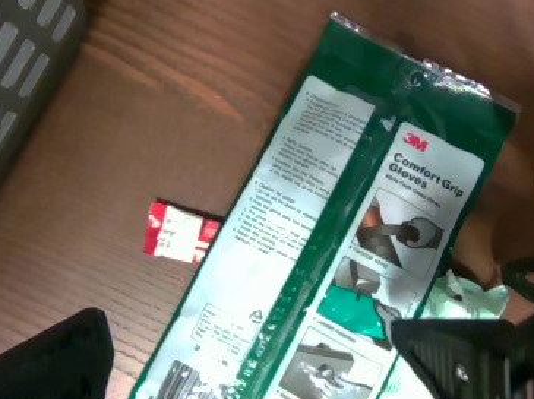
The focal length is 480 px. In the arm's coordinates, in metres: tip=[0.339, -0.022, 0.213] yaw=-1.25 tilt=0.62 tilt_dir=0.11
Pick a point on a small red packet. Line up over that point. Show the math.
Small red packet: at (180, 228)
Going straight down, the gripper lands at: (272, 273)
Offset right in the picture ≈ -0.059 m
Offset up in the picture ≈ 0.027 m
Picture right, in the arm's axes = (cos(yaw), sin(yaw)) = (cos(-1.25), sin(-1.25)) = (0.315, -0.949)
Picture up, in the arm's axes = (-sin(yaw), cos(yaw)) = (0.949, 0.315)
Move = offset right * picture right + offset up * picture up = -0.059 * (0.315, -0.949) + 0.027 * (0.949, 0.315) = (0.007, 0.064) m
New position = tip + move = (0.339, -0.022) + (0.007, 0.064) = (0.346, 0.042) m
Distance to move = sqrt(0.007^2 + 0.064^2) = 0.064 m
Lined up before moving (within 0.02 m)? 0.064 >= 0.02, so no
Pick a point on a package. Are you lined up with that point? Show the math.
Package: at (275, 357)
Going straight down, the gripper lands at: (272, 273)
Offset right in the picture ≈ 0.004 m
Offset up in the picture ≈ -0.050 m
Picture right, in the arm's axes = (cos(yaw), sin(yaw)) = (cos(-1.25), sin(-1.25)) = (0.315, -0.949)
Picture up, in the arm's axes = (-sin(yaw), cos(yaw)) = (0.949, 0.315)
Move = offset right * picture right + offset up * picture up = 0.004 * (0.315, -0.949) + (-0.050) * (0.949, 0.315) = (-0.046, -0.020) m
New position = tip + move = (0.339, -0.022) + (-0.046, -0.020) = (0.293, -0.042) m
Distance to move = sqrt((-0.046)^2 + (-0.020)^2) = 0.050 m
Lined up (within 0.02 m)? 0.050 >= 0.02, so no
